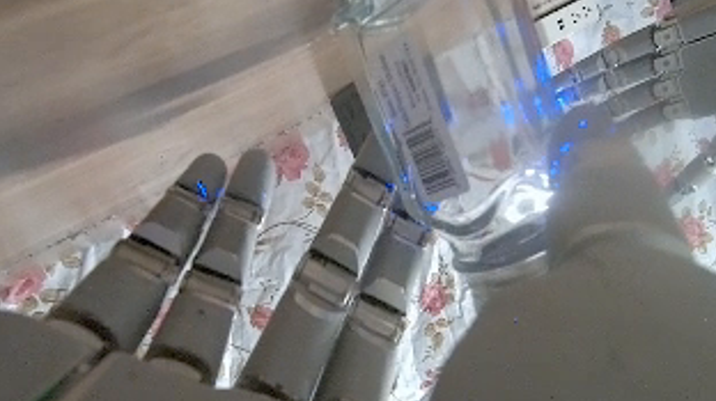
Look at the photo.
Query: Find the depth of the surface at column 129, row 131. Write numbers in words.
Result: seventeen centimetres
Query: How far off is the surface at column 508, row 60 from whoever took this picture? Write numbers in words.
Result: twelve centimetres
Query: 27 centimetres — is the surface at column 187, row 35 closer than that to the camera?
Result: yep
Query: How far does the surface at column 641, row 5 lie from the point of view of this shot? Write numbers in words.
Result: one hundred two centimetres
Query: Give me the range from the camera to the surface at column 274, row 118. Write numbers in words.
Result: thirty-four centimetres
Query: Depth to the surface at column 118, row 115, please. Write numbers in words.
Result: fourteen centimetres
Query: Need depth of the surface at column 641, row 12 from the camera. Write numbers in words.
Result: one hundred two centimetres
